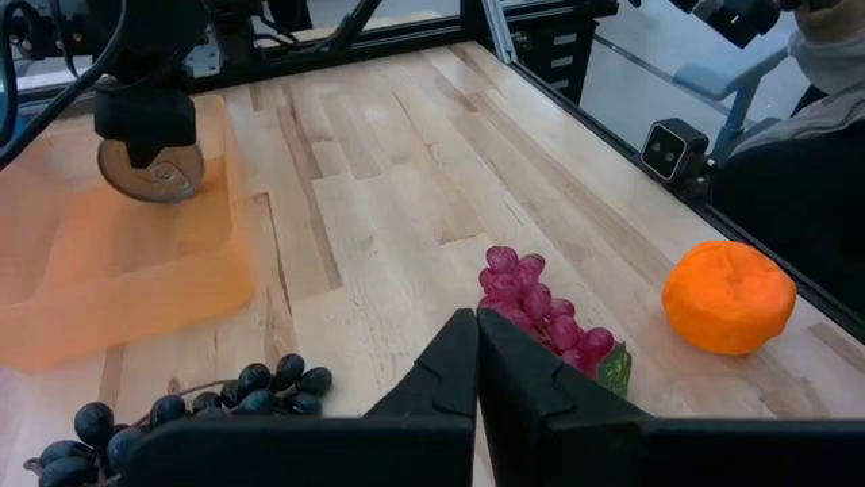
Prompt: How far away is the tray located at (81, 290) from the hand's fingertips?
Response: 28.4 cm.

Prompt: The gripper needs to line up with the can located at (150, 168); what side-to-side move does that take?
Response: Left 28.1 cm.

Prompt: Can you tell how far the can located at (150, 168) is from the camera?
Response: 41.0 cm.

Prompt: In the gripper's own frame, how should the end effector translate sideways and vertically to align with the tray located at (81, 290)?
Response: Left 23.4 cm / down 6.2 cm.

